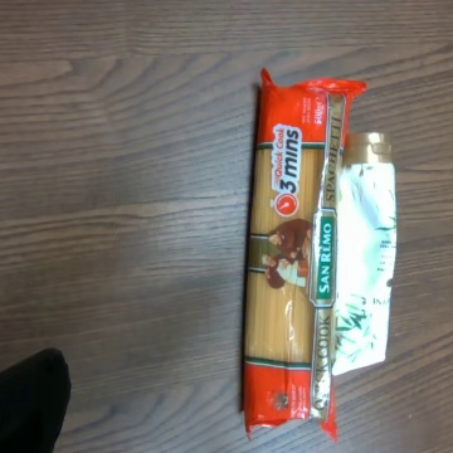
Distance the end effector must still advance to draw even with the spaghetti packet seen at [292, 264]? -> Estimated 21.6 cm.
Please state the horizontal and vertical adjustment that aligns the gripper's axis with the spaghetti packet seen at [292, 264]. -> Shift 1.4 cm right and 10.2 cm down.
